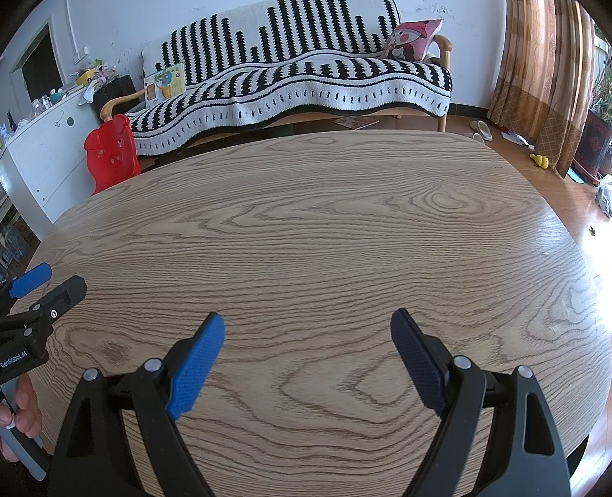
Give a pixel on the table, and its distance along the optical axis in centimetres. Answer not visible if you can't see it.

[307, 213], 25.9 cm

